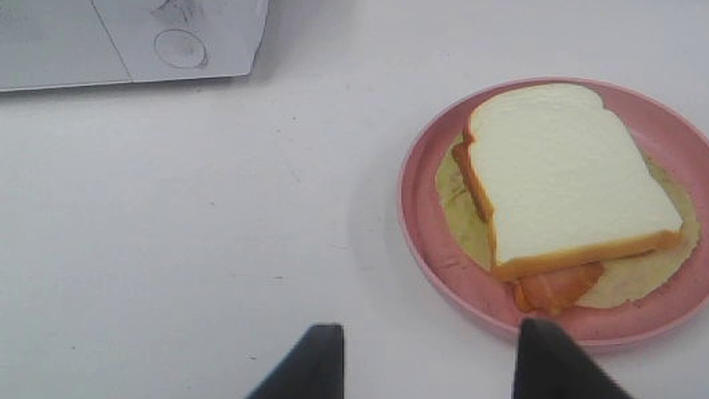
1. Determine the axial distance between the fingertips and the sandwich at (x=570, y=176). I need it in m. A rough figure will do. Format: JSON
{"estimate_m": 0.27}
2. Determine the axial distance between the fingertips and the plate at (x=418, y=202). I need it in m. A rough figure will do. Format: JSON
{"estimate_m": 0.30}
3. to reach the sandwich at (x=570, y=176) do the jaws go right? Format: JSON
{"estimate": true}
